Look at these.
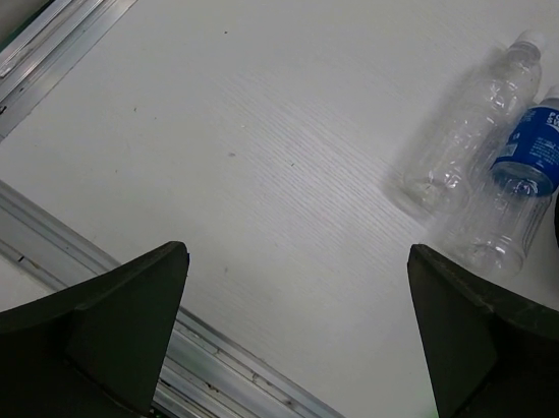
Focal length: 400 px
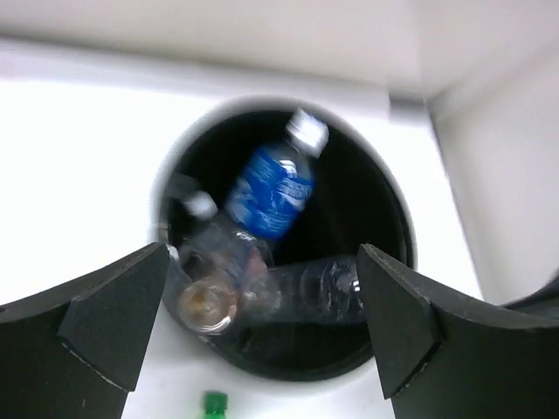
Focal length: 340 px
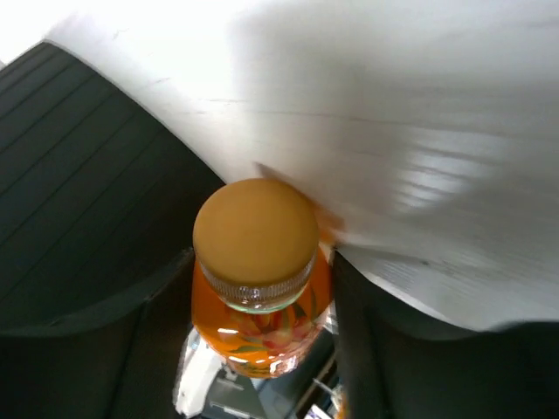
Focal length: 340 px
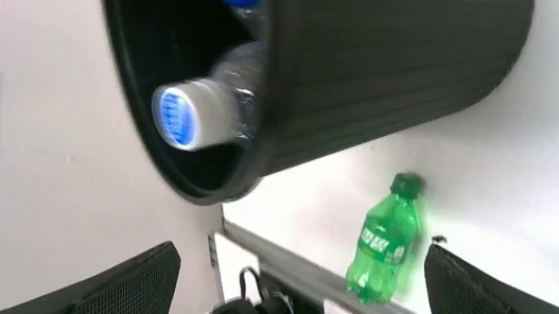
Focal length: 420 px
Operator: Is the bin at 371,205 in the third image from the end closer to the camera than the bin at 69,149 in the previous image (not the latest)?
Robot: no
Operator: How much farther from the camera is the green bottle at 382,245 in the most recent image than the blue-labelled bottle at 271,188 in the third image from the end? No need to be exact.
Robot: 12 cm
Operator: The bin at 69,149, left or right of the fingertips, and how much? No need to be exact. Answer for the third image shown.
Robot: 9 cm to the left
